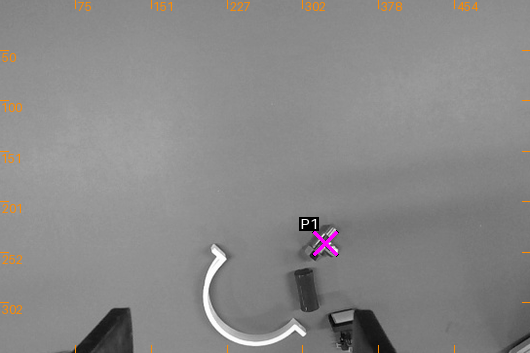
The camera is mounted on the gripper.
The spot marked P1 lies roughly 0.425 metres from the fingertips.
